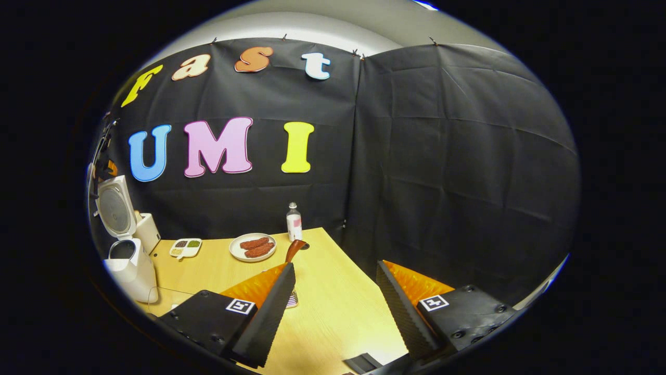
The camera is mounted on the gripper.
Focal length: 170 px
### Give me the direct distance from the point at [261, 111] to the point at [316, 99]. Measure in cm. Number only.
35.0

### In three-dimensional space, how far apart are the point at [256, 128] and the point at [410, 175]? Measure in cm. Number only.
83.8

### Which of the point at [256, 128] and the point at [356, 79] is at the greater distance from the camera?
point at [356, 79]

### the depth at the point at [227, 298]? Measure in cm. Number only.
6.2

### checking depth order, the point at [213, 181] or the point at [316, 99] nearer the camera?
point at [213, 181]

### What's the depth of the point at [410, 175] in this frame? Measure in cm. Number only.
80.1

